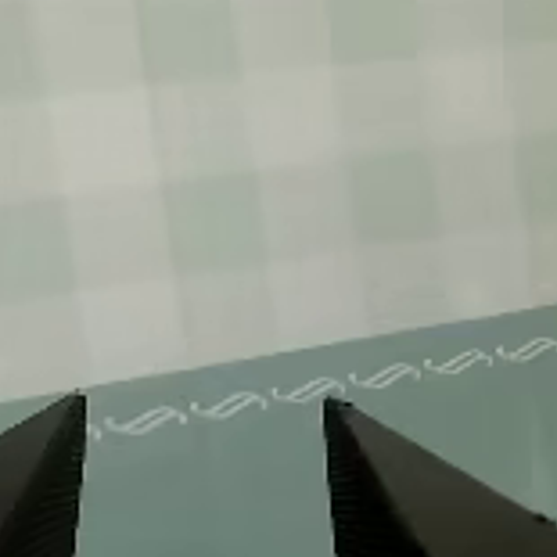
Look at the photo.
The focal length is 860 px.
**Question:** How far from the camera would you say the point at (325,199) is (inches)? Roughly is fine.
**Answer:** 14 in

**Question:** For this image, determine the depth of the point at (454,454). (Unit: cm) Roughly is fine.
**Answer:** 39 cm

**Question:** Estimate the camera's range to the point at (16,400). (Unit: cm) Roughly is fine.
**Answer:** 33 cm

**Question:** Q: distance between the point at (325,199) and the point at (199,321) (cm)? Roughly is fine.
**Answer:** 7 cm

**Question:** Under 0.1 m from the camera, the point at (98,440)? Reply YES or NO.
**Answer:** NO

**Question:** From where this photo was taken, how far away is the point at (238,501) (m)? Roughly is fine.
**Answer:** 0.36 m

